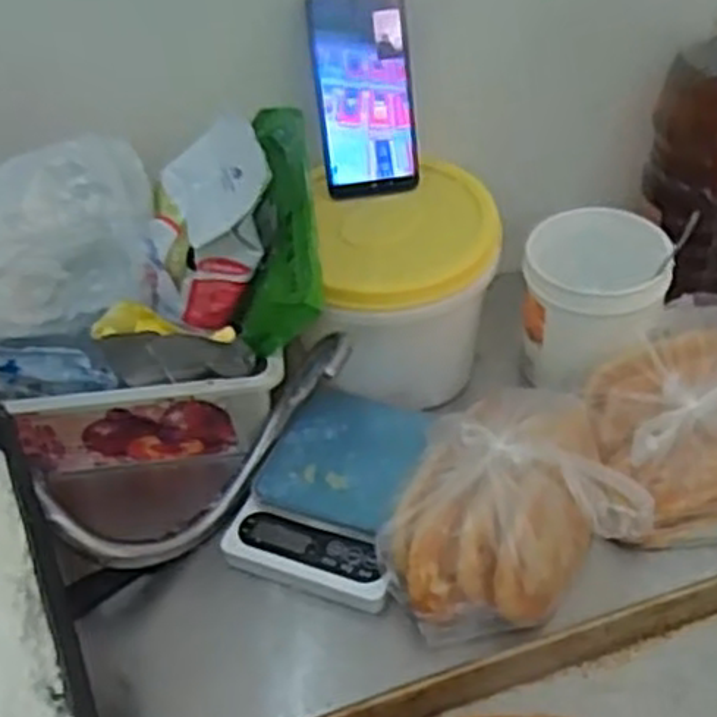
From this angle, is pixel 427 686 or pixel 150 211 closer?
pixel 427 686

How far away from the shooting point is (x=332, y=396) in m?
0.834

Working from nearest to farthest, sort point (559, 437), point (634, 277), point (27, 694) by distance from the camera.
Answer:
1. point (27, 694)
2. point (559, 437)
3. point (634, 277)

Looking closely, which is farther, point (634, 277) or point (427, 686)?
point (634, 277)

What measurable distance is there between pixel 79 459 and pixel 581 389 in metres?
0.420

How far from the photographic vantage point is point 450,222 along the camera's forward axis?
79.6 cm

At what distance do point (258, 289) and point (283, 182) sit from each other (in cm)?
8.3

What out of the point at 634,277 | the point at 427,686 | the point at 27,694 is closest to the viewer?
the point at 27,694

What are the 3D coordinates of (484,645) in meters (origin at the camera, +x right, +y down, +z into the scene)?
(0.093, 0.211, 0.720)

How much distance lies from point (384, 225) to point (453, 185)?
0.075 meters

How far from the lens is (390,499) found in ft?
2.437

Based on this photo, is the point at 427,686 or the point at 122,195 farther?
the point at 122,195

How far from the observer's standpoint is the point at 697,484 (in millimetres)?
724

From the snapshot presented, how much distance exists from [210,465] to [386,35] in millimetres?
376

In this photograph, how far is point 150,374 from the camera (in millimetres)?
760

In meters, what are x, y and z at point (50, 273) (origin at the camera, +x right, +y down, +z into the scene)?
(-0.225, -0.062, 0.728)

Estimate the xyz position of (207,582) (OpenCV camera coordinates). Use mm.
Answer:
(-114, 169, 740)

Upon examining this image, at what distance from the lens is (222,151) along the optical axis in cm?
73.4

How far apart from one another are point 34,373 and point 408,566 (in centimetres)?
31.4

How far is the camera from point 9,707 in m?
0.522

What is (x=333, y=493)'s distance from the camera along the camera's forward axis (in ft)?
2.486

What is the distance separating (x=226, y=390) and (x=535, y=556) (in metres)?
0.267

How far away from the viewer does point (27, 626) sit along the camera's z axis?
0.556 meters
